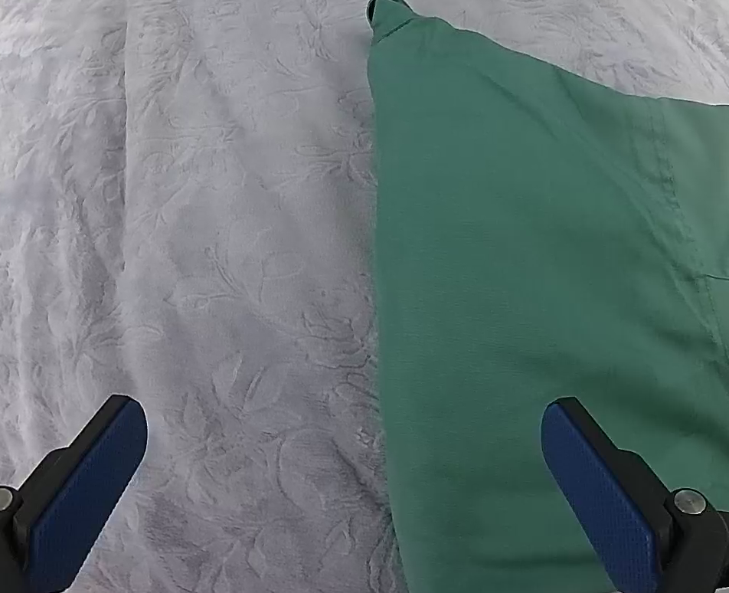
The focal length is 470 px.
Which of the two, the pale lilac embossed cover at (184, 200) or the surface at (535, 405), is further from the camera? Tell me briefly.
=> I think the pale lilac embossed cover at (184, 200).
0.11 m — is the green garment at (559, 276) closer than that to the camera? True or false?
=> false
Please estimate how far the pale lilac embossed cover at (184, 200) lies from the green garment at (559, 276). (in m) Tell me briefly.
=> Somewhere around 0.237 m.
For this photo, is the surface at (547, 257) or the surface at (173, 51) closer to the camera? Tell me briefly.
=> The nearer one is the surface at (547, 257).
camera to the surface at (379, 486) distance pls
(in m) Tell me briefly.
=> I'd say 0.233 m.
Is the separation between the surface at (271, 244) and the camera under 0.2 m? True or false?
=> false
Calculate the distance from the surface at (271, 244) to the surface at (547, 257). (in m) Tell me briefly.
=> Estimated: 0.159 m.
